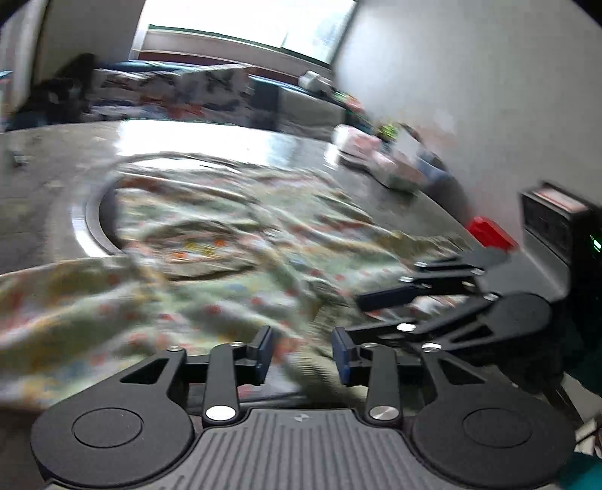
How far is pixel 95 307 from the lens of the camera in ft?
0.471

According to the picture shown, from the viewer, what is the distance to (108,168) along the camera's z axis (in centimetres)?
29.0

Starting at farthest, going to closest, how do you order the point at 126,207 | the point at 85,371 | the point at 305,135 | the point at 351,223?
the point at 305,135 → the point at 351,223 → the point at 126,207 → the point at 85,371

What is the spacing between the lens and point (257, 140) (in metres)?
0.537

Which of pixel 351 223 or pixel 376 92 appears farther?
pixel 376 92

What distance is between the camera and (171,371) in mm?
77

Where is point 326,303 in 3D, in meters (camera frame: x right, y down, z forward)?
(0.018, 0.031, 0.224)

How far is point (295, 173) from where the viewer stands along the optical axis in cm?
44.0

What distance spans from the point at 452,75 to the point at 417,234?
204.5 cm

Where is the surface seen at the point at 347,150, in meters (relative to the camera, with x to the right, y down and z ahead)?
(0.118, -0.306, 0.699)

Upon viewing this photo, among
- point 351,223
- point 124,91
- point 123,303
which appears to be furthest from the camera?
point 124,91

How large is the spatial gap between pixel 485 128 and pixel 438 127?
0.403 metres

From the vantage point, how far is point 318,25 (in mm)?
2226

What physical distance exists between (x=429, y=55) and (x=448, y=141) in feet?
2.737

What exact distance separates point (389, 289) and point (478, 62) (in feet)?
7.415

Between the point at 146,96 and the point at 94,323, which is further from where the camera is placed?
the point at 146,96

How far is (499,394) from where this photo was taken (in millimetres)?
56

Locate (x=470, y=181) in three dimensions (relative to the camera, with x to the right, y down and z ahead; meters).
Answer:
(1.176, -0.583, 1.646)

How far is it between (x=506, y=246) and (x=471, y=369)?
1.584 meters

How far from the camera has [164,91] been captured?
135.6cm

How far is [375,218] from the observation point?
1.389 feet

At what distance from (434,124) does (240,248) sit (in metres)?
2.167

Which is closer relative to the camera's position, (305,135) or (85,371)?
(85,371)
